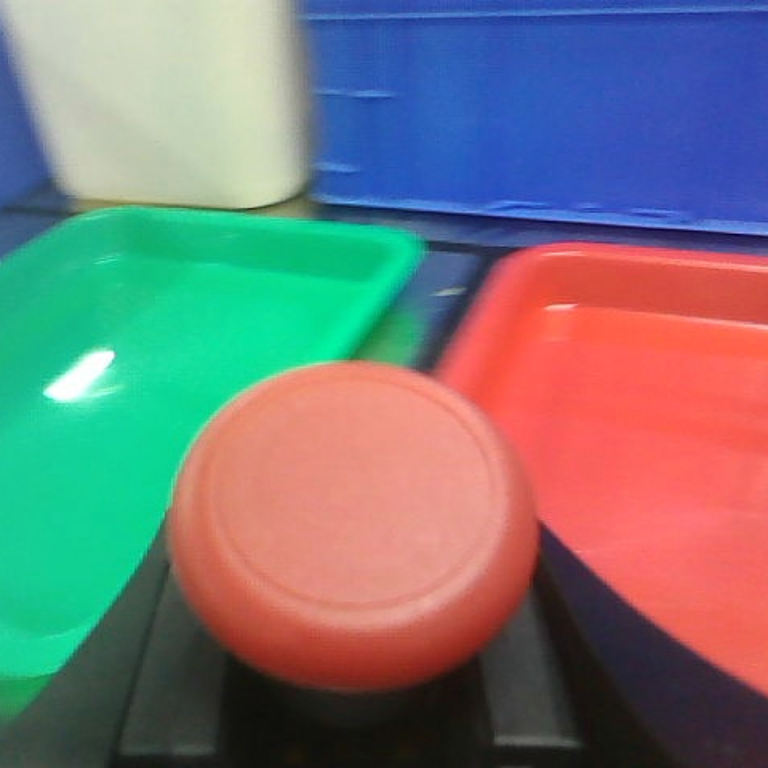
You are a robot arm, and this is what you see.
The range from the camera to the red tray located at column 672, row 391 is 14.5 in.
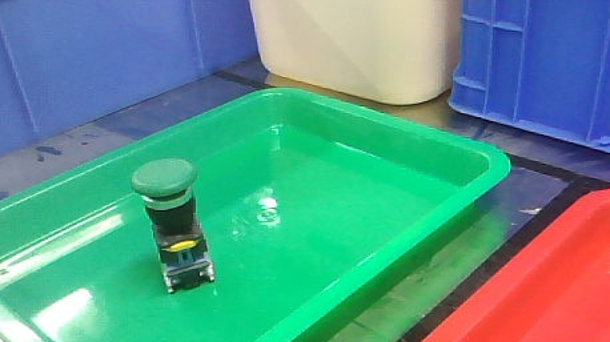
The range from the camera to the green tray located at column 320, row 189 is 19.6 in.
